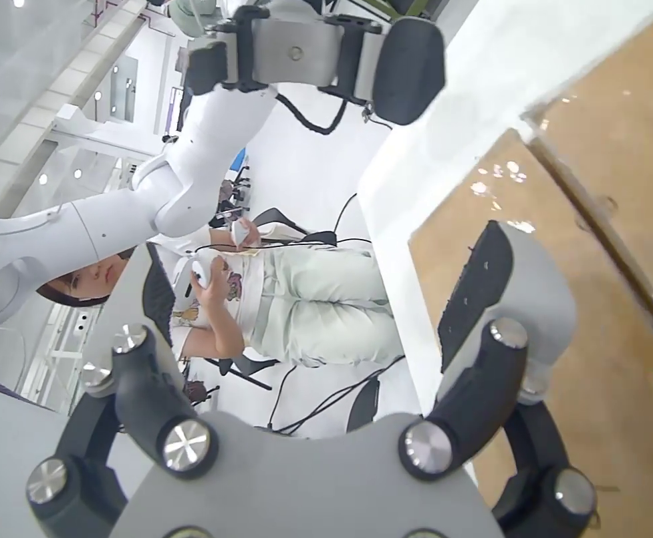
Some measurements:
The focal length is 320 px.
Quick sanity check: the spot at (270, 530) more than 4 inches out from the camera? no
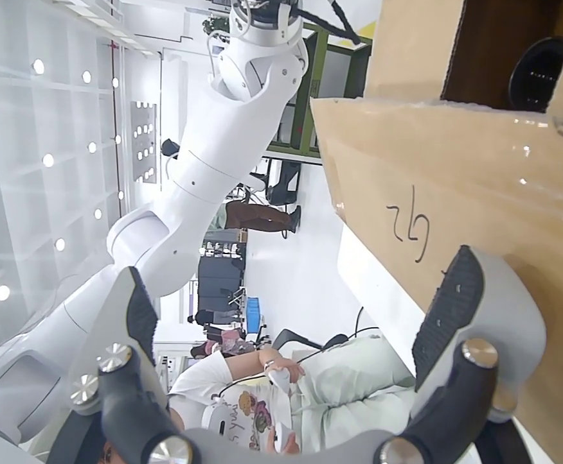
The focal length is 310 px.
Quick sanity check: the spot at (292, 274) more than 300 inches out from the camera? no
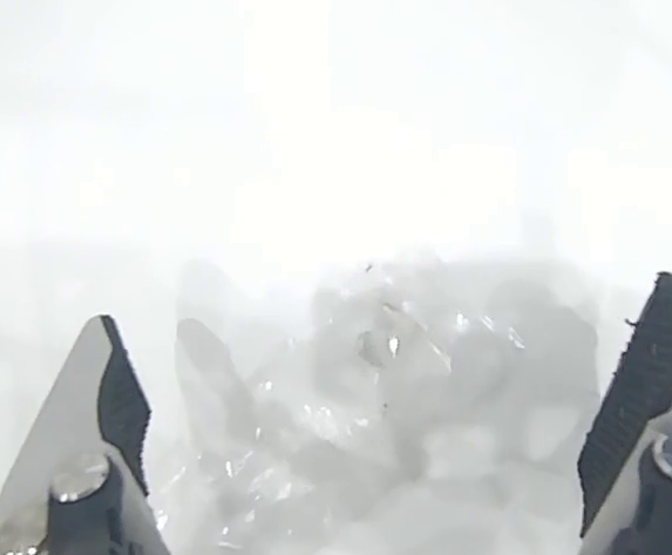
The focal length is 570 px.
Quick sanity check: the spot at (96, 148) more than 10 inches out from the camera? no
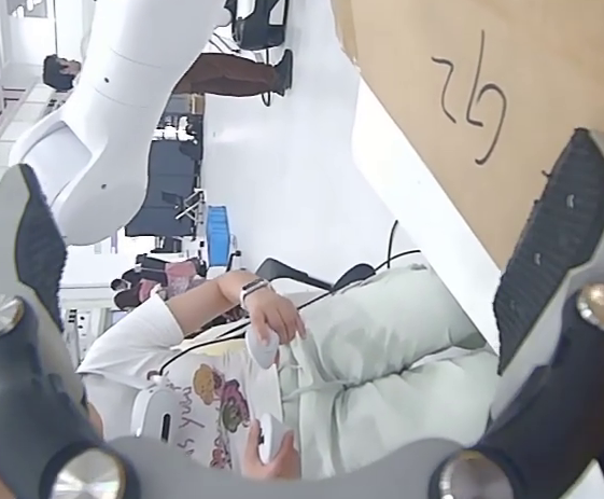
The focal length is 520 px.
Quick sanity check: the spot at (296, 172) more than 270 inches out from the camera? no
